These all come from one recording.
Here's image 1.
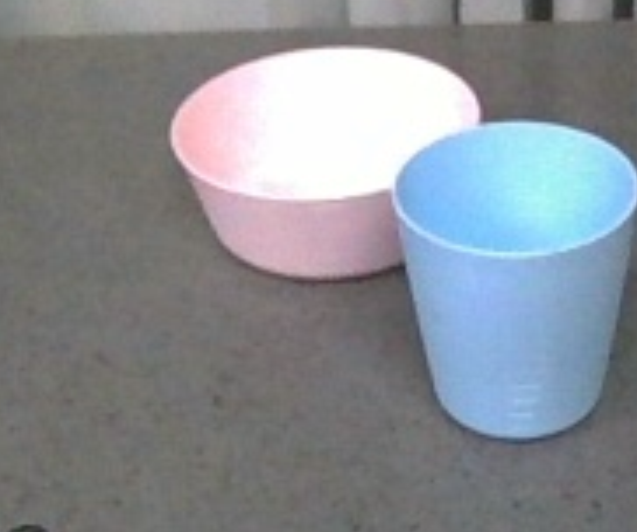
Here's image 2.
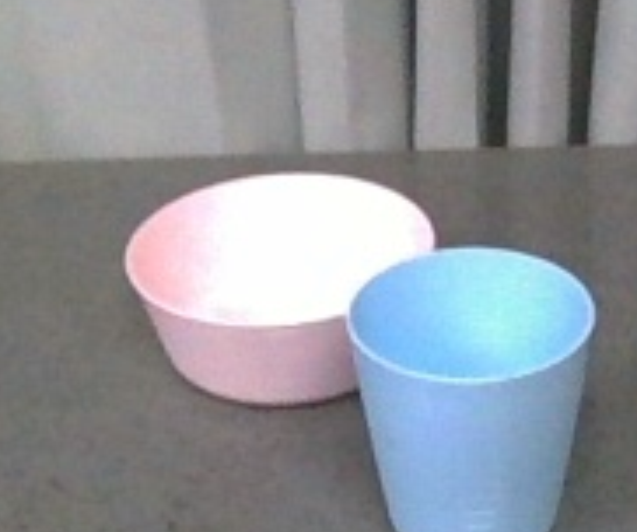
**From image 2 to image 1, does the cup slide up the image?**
Yes.

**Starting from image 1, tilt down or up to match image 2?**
Up.

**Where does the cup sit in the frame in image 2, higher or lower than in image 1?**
Lower.

